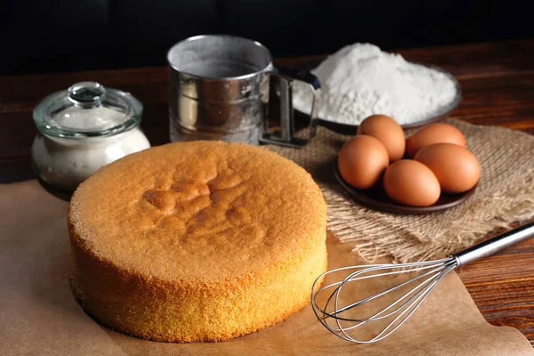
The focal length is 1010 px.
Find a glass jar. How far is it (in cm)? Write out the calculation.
Pixel: (84, 133)
Edges: (32, 163), (138, 101)
Apparent size = sqrt((138 - 32)^2 + (163 - 101)^2) = 123 px
True size: about 11.5 cm
Distance from the camera = focal length * true size / apparent size = 1010 * 11.5 / 123 = 94.4 cm
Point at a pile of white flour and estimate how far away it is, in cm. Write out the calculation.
Pixel: (375, 88)
Edges: (295, 84), (455, 90)
Apparent size = sqrt((455 - 295)^2 + (90 - 84)^2) = 160 px
True size: about 17.2 cm
Distance from the camera = focal length * true size / apparent size = 1010 * 17.2 / 160 = 108.6 cm
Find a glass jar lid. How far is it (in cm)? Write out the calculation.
Pixel: (87, 112)
Edges: (33, 115), (141, 109)
Apparent size = sqrt((141 - 33)^2 + (115 - 109)^2) = 108 px
True size: about 10.1 cm
Distance from the camera = focal length * true size / apparent size = 1010 * 10.1 / 108 = 94.5 cm
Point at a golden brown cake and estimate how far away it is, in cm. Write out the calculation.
Pixel: (197, 241)
Edges: (72, 254), (325, 229)
Apparent size = sqrt((325 - 72)^2 + (254 - 229)^2) = 254 px
True size: about 20.9 cm
Distance from the camera = focal length * true size / apparent size = 1010 * 20.9 / 254 = 83.1 cm
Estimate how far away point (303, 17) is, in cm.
133.8
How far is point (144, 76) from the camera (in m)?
1.19
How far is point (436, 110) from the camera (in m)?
1.07
